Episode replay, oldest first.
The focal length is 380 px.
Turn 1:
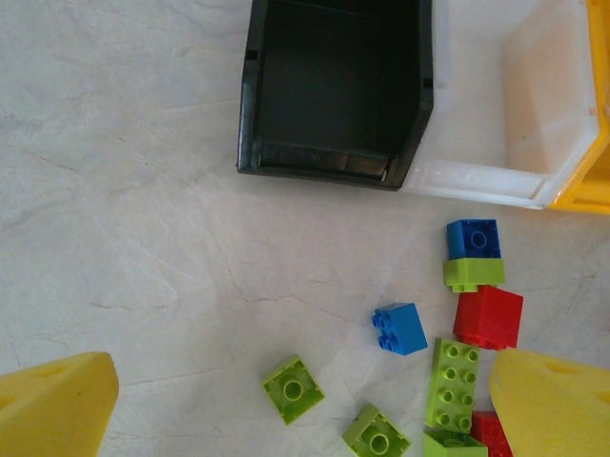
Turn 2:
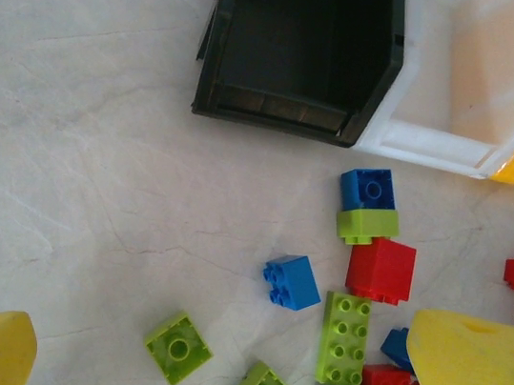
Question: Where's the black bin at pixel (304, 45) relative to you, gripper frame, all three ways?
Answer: 0.071 m to the right, 0.044 m up and 0.258 m forward, relative to the hand.

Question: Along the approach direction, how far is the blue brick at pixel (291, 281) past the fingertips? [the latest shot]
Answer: 0.123 m along the approach axis.

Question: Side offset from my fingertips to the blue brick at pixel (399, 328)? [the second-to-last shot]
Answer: I'd say 0.068 m to the right.

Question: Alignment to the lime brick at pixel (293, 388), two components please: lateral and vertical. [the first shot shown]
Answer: You'd go 0.005 m to the left and 0.133 m down.

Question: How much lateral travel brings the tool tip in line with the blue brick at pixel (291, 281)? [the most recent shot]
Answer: Roughly 0.047 m to the right for the blue brick at pixel (291, 281).

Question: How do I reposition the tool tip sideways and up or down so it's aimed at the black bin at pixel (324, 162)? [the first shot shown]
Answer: 0.017 m to the right and 0.001 m up.

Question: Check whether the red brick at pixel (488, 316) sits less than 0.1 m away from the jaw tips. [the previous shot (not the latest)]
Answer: no

